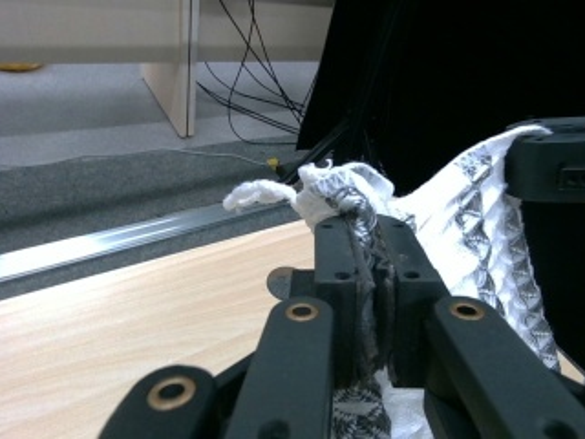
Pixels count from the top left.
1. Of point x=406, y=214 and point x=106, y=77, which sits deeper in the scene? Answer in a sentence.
Point x=106, y=77 is further away.
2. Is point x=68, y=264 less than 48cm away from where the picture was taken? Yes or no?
No.
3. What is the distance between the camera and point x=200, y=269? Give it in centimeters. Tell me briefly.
About 43.3cm from the camera.
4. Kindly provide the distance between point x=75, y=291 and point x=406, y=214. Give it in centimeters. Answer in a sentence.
My estimate is 36.4cm.
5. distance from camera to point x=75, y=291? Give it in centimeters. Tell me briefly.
About 38.9cm from the camera.
